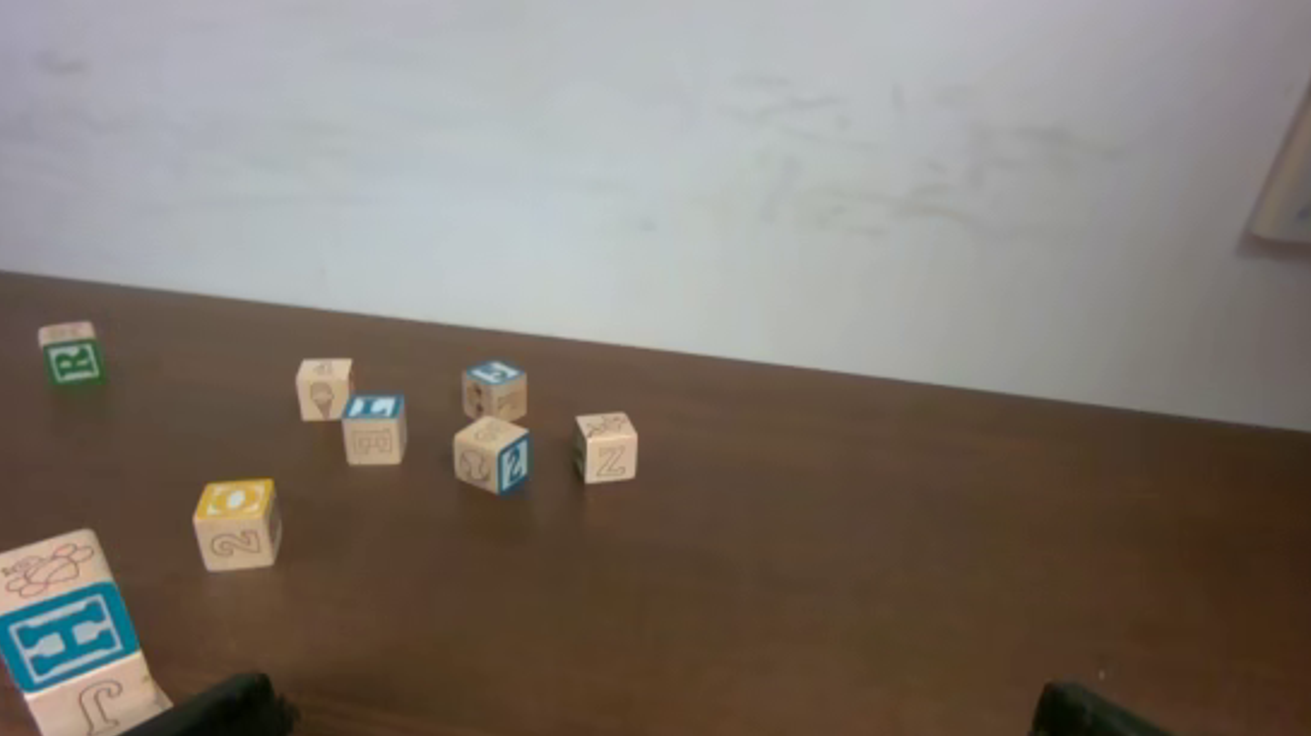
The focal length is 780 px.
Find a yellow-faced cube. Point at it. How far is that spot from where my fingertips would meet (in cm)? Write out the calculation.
Where the fingertips would meet: pixel (650, 716), depth ≈ 9.5 cm
Yellow-faced cube: pixel (234, 523), depth ≈ 35.5 cm
Forward = object depth - fingertip depth = 35.5 - 9.5 = 26.0 cm
Right of the fingertips ≈ -19.1 cm
Down from the fingertips ≈ 0.8 cm
Straight-line distance = √(forward² + right² + down²) = √(26.0² + (-19.1)² + 0.8²) = 32.3 cm
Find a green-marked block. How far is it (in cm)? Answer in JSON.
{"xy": [73, 357], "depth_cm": 50.4}
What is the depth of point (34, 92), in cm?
59.8
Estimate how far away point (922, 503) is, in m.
0.464
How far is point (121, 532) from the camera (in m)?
0.381
